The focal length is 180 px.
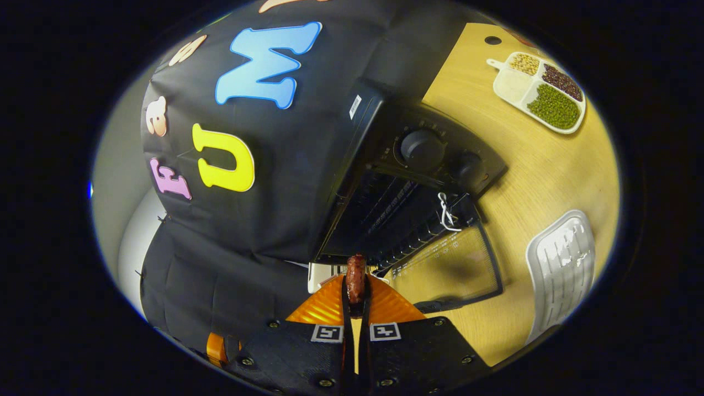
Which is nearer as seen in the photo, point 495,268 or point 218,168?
point 495,268

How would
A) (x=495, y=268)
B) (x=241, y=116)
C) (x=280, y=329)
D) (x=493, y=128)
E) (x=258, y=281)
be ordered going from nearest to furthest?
(x=280, y=329) < (x=495, y=268) < (x=493, y=128) < (x=241, y=116) < (x=258, y=281)

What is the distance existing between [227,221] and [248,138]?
1.693 feet

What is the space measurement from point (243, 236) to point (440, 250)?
90.9cm

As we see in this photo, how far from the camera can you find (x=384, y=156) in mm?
146

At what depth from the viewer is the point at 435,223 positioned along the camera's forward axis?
20.8 centimetres

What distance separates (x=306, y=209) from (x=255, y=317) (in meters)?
1.010

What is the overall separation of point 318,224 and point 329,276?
1.179 feet

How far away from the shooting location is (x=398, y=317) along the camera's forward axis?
0.072 m

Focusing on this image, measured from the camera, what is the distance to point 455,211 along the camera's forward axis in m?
0.194

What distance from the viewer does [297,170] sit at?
582 mm

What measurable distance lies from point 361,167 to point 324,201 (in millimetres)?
90

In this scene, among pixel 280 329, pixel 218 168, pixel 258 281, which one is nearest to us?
pixel 280 329

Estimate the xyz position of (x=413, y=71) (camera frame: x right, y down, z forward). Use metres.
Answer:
(0.145, -0.344, 0.302)

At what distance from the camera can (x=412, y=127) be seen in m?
0.125

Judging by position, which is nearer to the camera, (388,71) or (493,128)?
(493,128)

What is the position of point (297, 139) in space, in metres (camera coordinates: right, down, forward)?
(-0.165, -0.201, 0.495)

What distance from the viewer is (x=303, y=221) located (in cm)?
74.5

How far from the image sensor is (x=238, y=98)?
0.373 meters

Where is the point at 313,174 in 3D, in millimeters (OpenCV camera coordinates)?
(-132, -92, 595)

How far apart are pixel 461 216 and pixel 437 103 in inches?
11.49

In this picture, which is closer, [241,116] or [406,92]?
[406,92]

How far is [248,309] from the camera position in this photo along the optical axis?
867 mm
